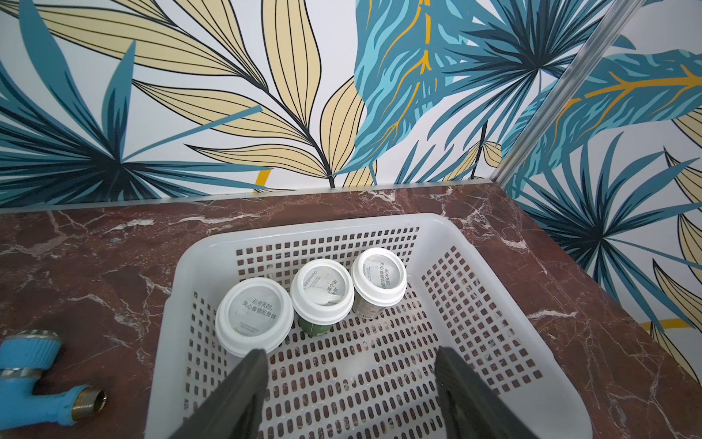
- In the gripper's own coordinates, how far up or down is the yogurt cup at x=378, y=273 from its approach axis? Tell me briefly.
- It's 11.0 cm down.
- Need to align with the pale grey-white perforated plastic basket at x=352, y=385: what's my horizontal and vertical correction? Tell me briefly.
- Adjust 0.2 cm to the right and 20.5 cm down.
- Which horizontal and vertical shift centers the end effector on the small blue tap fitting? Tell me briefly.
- 23.8 cm to the left and 14.5 cm down.
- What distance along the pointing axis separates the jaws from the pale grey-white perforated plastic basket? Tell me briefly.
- Something like 11.2 cm.
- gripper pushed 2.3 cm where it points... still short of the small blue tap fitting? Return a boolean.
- true
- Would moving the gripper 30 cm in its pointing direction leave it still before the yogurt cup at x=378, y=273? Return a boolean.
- false
